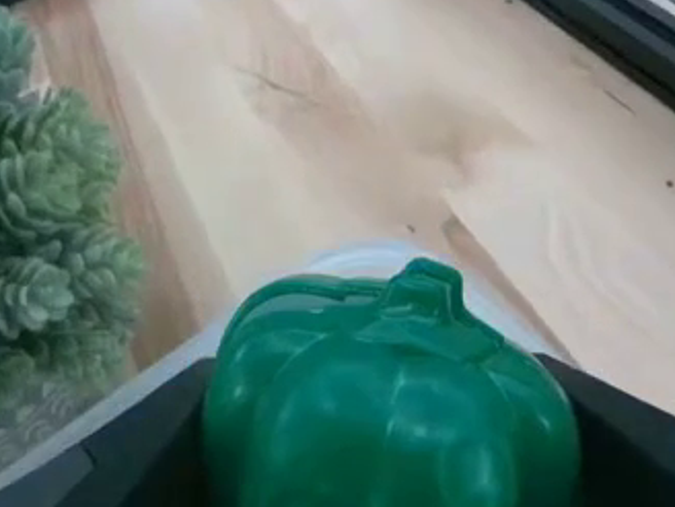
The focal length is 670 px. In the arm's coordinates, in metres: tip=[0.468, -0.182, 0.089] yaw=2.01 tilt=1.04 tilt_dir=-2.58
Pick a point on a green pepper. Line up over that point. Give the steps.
Green pepper: pixel (383, 431)
Where the gripper would land: (373, 379)
Error right in the picture ≈ 0.003 m
Error up in the picture ≈ -0.024 m
Picture right, in the arm's axes = (cos(yaw), sin(yaw)) = (cos(2.01), sin(2.01)) = (-0.425, 0.905)
Picture up, in the arm's axes = (-sin(yaw), cos(yaw)) = (-0.905, -0.425)
Move = error right × picture right + error up × picture up = 0.003 × (-0.425, 0.905) + (-0.024) × (-0.905, -0.425) = (0.020, 0.013) m
Goal = tip + move = (0.468, -0.182) + (0.020, 0.013) = (0.488, -0.169) m
Distance to move = √(0.020² + 0.013²) = 0.024 m
Lined up to begin with (within 0.02 m)? 0.024 ≥ 0.02, so no
